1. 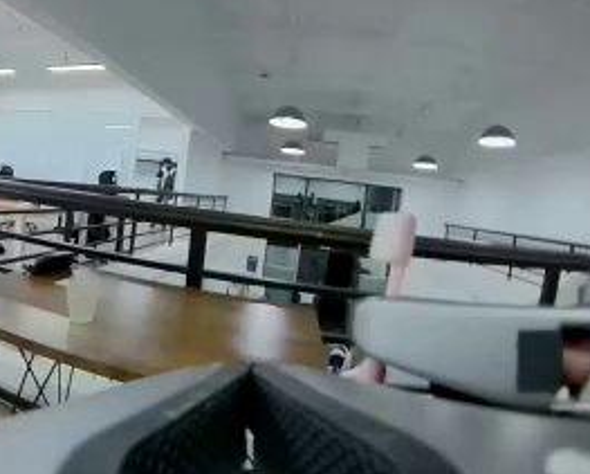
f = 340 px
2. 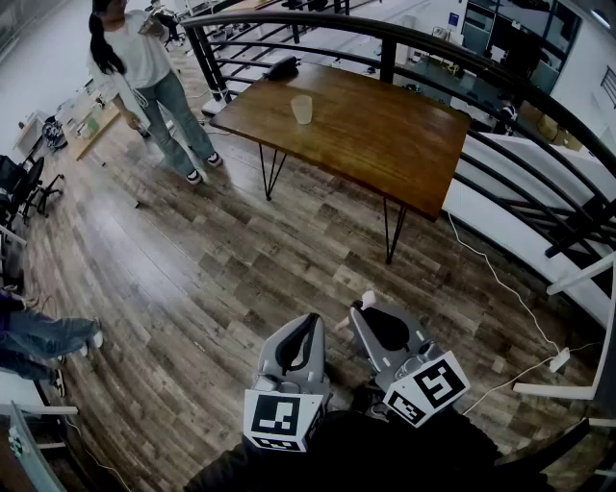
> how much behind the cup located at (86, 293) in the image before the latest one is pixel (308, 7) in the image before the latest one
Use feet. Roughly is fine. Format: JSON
{"value_ft": 9}
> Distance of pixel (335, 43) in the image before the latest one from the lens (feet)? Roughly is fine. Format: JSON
{"value_ft": 13}
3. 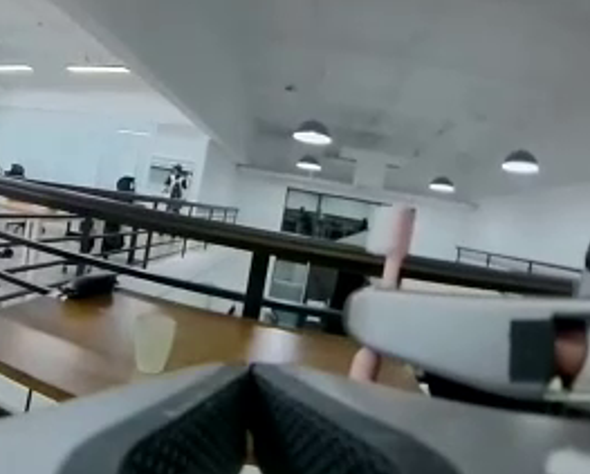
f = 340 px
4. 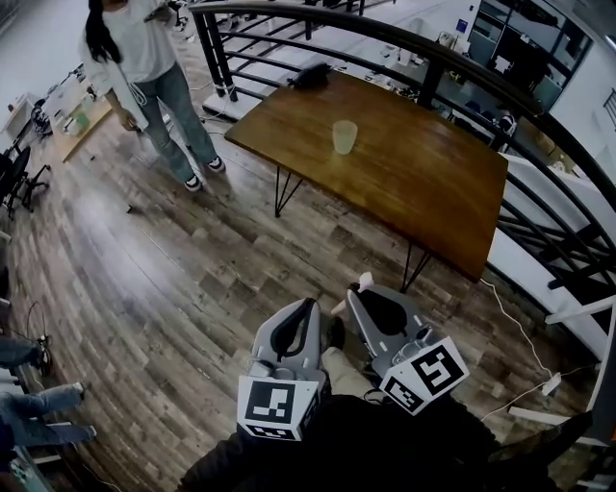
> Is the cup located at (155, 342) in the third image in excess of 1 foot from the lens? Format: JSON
{"value": true}
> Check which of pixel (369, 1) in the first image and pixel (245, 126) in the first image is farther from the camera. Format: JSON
{"value": "pixel (245, 126) in the first image"}
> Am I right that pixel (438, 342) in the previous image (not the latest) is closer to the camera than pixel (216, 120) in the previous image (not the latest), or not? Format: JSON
{"value": true}
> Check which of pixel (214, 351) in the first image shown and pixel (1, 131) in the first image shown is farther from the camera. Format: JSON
{"value": "pixel (1, 131) in the first image shown"}
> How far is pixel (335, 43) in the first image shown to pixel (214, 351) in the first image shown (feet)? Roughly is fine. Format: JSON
{"value_ft": 15}
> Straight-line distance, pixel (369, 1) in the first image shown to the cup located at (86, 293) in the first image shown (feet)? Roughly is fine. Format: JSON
{"value_ft": 13}
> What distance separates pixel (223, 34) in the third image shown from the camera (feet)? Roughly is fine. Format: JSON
{"value_ft": 12}
